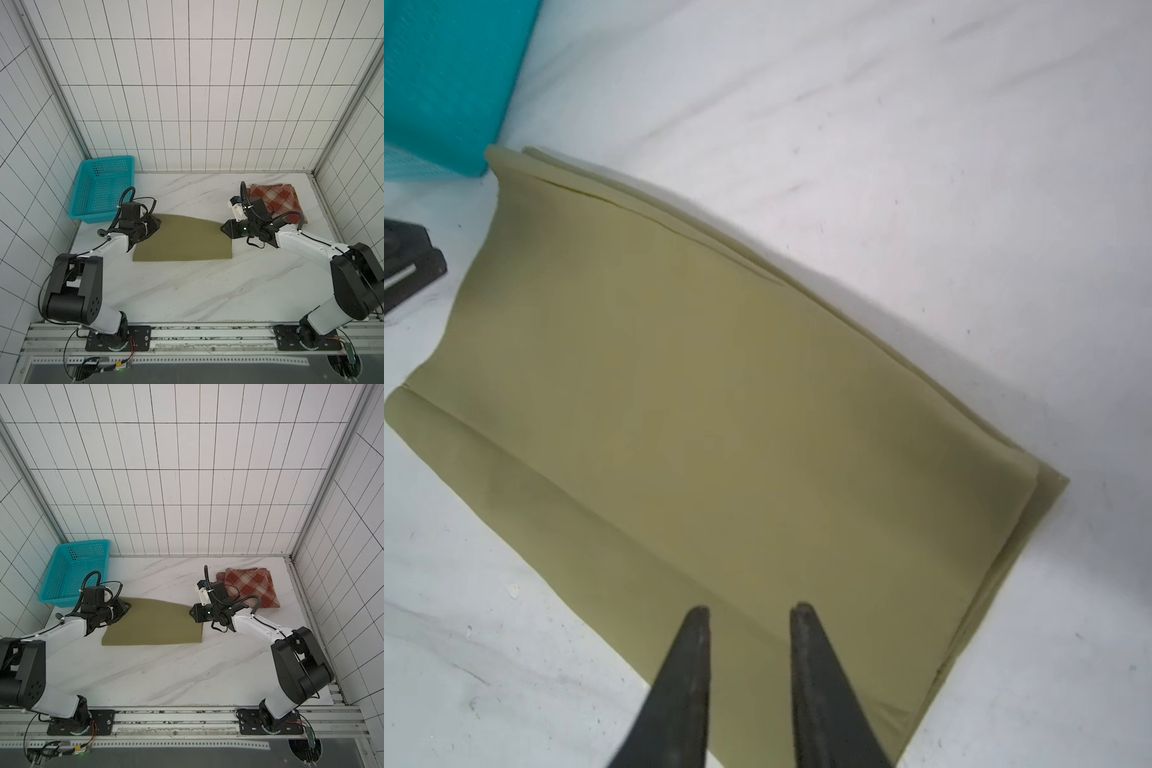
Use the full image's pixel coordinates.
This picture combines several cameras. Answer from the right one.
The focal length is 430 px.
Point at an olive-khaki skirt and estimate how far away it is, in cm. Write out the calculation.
Pixel: (684, 398)
Edge pixels: (579, 617), (809, 290)
Apparent span = √((809 − 579)² + (617 − 290)²) = 400 px
Actual span ≈ 21.2 cm
Depth = focal length × actual span / apparent span = 430 × 21.2 / 400 = 22.8 cm
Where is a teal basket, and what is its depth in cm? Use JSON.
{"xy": [418, 86], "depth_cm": 31.6}
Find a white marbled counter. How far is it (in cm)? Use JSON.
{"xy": [1015, 165], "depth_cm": 19.2}
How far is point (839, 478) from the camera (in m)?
0.198
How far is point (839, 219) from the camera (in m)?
0.225
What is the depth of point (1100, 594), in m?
0.150
